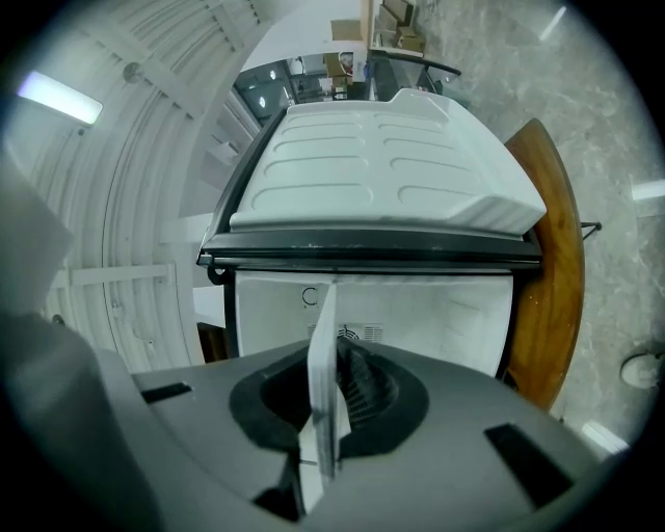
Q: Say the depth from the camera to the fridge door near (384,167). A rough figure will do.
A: 18 centimeters
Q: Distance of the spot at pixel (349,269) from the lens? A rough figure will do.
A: 17 centimeters
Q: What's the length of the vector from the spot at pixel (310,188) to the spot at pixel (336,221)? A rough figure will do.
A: 6 centimeters
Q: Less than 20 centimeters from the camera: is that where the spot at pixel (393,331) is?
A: no
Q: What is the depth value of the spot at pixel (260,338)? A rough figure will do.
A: 25 centimeters
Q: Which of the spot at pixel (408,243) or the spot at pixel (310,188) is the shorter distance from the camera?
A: the spot at pixel (408,243)
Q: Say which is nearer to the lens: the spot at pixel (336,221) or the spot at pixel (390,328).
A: the spot at pixel (336,221)
